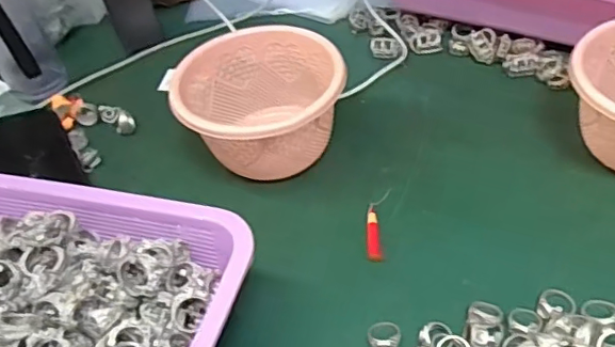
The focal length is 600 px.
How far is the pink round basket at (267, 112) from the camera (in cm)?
55.1
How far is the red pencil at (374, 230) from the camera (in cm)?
50.5
